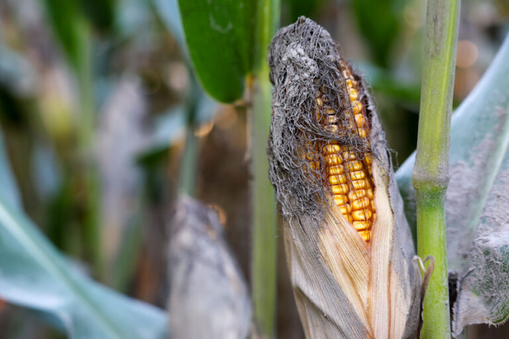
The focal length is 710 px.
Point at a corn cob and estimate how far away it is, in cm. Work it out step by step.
Location: (346, 159)
Edge pixels: (340, 62), (366, 241)
Span in pixels = sqrt((366 - 340)^2 + (241 - 62)^2) = 181 px
Real span ≈ 9.5 cm
Depth = focal length * real span / span in pixels = 710 * 9.5 / 181 = 37.3 cm
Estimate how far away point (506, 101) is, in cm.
41.8
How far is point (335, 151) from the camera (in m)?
0.37
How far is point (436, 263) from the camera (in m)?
0.36
